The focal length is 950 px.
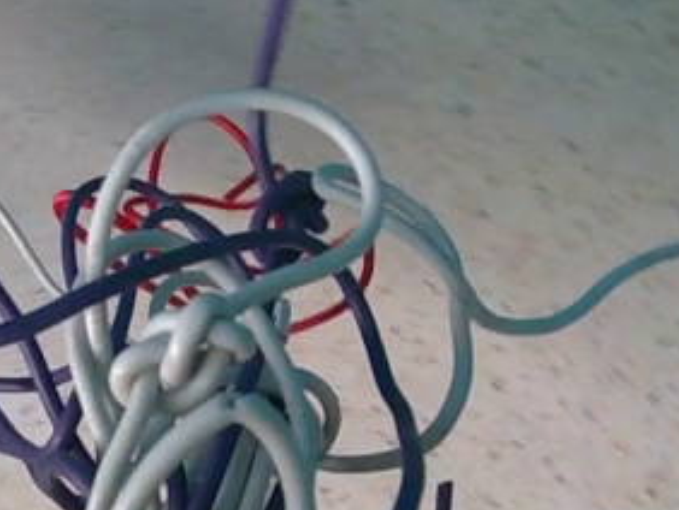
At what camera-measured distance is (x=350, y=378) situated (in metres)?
0.335

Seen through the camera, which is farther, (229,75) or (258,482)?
(229,75)

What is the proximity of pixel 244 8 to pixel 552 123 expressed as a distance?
14.3 centimetres

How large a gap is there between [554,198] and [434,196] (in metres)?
0.041

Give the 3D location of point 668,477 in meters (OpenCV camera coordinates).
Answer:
(0.092, 0.064, 0.286)

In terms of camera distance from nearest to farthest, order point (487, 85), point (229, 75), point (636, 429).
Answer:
point (636, 429), point (487, 85), point (229, 75)

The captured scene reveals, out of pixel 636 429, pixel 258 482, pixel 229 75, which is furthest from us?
pixel 229 75

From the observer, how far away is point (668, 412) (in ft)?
0.951

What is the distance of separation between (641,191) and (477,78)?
7.0 cm

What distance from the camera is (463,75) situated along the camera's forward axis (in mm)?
344

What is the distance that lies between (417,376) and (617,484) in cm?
7.0

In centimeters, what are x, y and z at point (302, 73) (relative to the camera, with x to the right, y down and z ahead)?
(-1.6, -7.1, 37.5)

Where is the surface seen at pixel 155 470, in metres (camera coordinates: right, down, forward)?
(-0.015, 0.018, 0.075)

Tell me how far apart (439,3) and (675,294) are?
0.440 ft

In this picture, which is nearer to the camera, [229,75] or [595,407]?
[595,407]

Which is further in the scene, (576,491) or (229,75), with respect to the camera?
(229,75)

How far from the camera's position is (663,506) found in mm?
284

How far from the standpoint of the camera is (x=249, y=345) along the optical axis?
0.080 meters

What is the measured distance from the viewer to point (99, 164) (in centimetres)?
41.3

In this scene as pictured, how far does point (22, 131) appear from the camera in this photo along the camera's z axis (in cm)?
44.1

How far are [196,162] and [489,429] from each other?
162 millimetres

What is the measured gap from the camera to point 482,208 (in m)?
0.329

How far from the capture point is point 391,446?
0.323 meters
